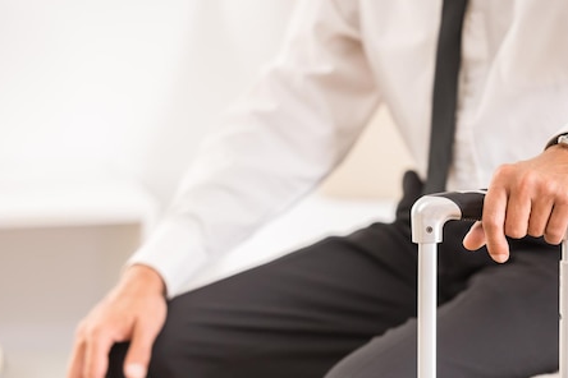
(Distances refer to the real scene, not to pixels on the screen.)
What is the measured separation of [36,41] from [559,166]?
7.70ft

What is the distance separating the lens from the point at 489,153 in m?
2.67

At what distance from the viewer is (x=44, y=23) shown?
4.14 m

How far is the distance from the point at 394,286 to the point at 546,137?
0.95ft

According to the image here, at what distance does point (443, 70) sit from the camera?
2725mm

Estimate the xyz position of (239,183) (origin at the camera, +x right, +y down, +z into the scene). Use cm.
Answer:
(-6, -1, 289)

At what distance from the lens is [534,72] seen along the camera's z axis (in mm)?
2608

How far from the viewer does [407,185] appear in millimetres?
2858

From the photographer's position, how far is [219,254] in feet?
9.45

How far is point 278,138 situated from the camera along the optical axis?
2981 millimetres

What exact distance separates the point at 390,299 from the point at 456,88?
284mm

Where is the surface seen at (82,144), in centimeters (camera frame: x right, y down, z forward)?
(-40, -9, 424)

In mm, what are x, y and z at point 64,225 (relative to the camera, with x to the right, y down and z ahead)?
(-423, 70, 4072)

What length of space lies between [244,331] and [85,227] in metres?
1.61

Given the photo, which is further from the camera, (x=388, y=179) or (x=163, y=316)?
(x=388, y=179)

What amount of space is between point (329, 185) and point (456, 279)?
161cm

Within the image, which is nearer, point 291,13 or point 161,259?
point 161,259

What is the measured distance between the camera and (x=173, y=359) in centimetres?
264

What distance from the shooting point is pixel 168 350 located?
2.64 metres

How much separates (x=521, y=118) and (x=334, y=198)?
1.64m
